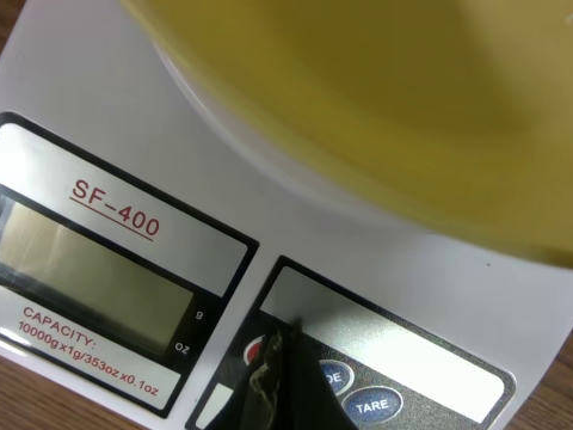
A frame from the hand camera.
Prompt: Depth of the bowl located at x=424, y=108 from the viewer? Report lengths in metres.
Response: Maybe 0.095 m.

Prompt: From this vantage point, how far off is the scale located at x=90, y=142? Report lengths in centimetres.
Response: The depth is 9.1 cm.

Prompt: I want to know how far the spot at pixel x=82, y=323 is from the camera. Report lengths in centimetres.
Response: It's 10.0 cm away.

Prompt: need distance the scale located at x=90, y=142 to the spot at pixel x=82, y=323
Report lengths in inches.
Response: roughly 1.8 in

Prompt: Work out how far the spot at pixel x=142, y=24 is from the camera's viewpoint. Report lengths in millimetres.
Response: I'd say 86 mm.

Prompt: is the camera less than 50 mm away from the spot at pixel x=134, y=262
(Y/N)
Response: N

